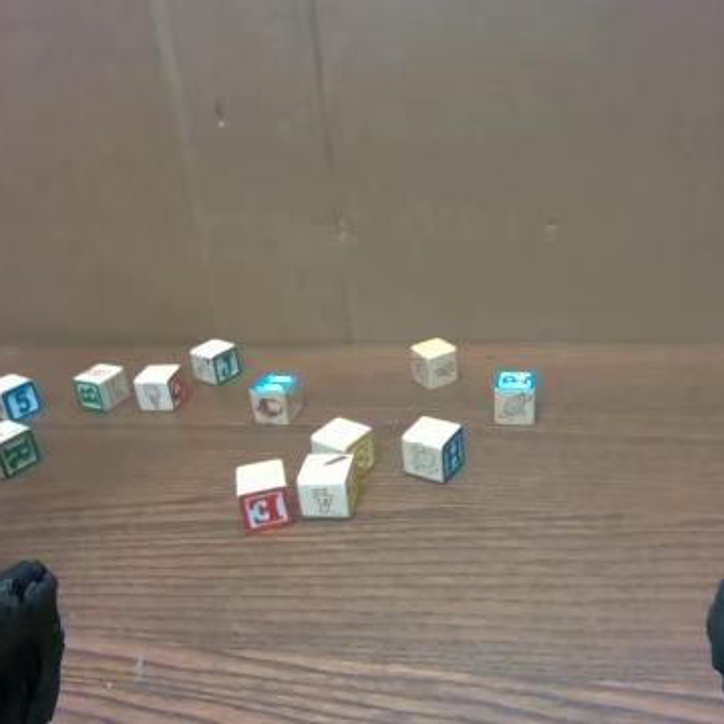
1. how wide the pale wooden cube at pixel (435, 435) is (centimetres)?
4.1 centimetres
